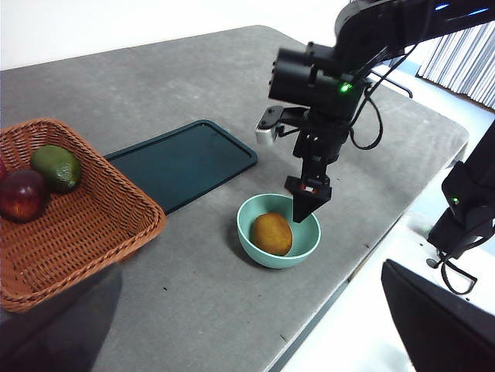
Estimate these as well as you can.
Relative to the gripper, is the orange-brown fruit on the left?
A: Yes
B: No
B
Relative to the gripper, is the brown wicker basket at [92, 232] on the left?
A: No
B: Yes
B
Relative to the gripper, is the mint-green bowl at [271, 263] on the left?
A: No
B: Yes
A
Relative to the gripper, is the dark red fruit on the left?
A: No
B: Yes
B
What's the approach-axis offset to the brown wicker basket from the fingertips?
A: 189 millimetres
B: 317 millimetres
C: 895 millimetres
D: 533 millimetres
B
